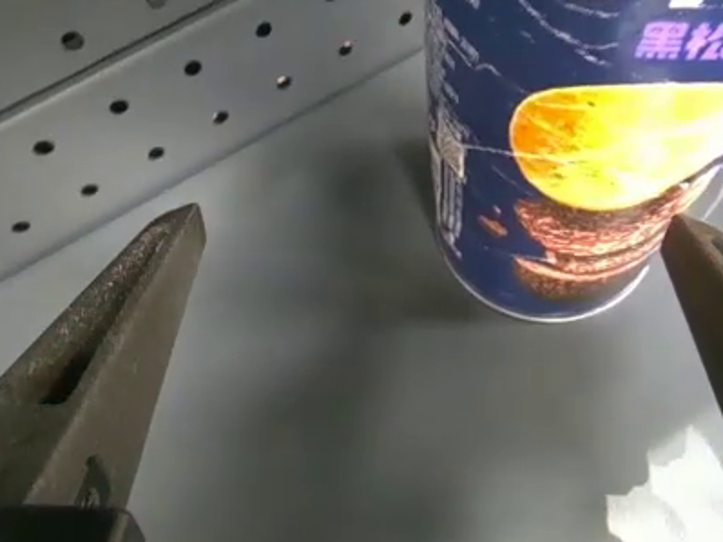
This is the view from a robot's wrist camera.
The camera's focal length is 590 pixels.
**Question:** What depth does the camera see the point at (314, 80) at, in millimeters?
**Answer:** The point at (314, 80) sits about 210 mm away.

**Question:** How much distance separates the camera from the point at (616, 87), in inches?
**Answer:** Maybe 3.3 in.

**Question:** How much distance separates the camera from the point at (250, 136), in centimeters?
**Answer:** Maybe 21.5 cm.

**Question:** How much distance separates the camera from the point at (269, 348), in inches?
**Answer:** About 7.2 in.

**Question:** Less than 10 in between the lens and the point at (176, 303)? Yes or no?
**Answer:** yes

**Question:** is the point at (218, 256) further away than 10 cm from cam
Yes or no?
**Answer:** yes

